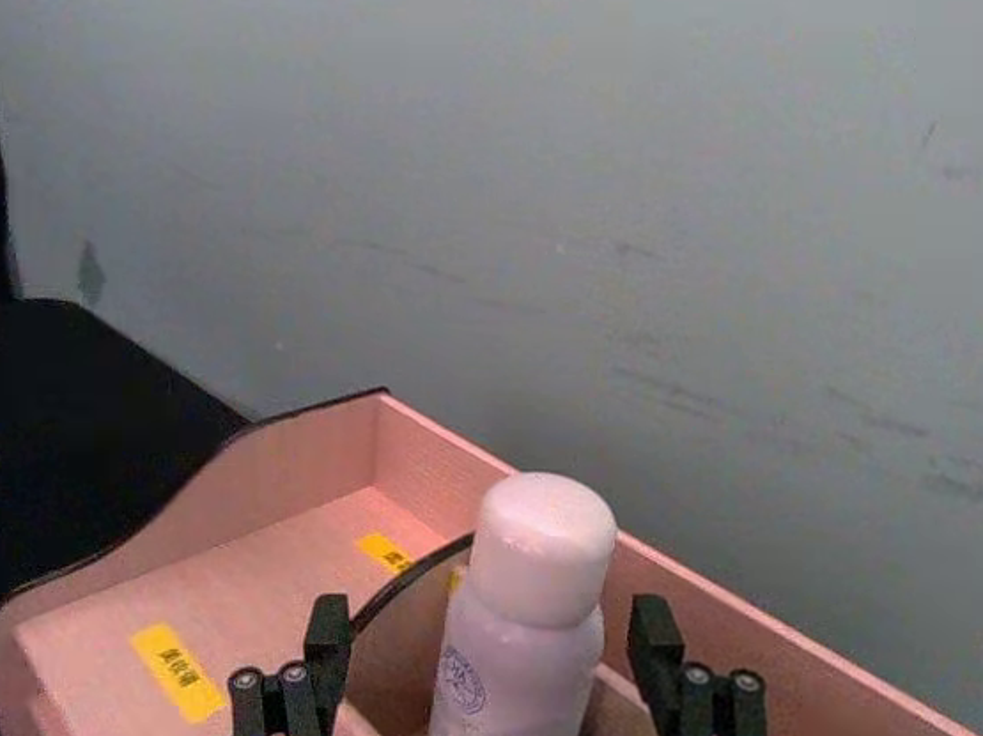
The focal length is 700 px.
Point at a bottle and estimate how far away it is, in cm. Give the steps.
Pixel: (523, 634)
Endpoints: (449, 609), (603, 635)
Span in the image = sqrt((603 - 449)**2 + (635 - 609)**2) = 156 px
Real span ~ 4.1 cm
Depth = focal length * real span / span in the image = 700 * 4.1 / 156 = 18.4 cm
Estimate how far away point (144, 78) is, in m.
0.58
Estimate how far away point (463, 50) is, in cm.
36.3
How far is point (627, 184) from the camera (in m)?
0.32
